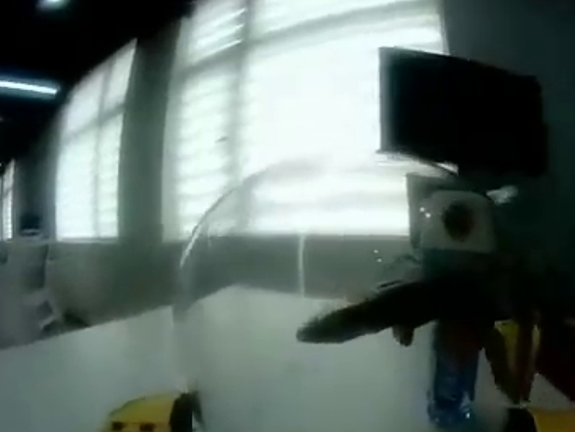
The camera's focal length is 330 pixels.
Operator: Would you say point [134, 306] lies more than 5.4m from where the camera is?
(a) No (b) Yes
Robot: (a)
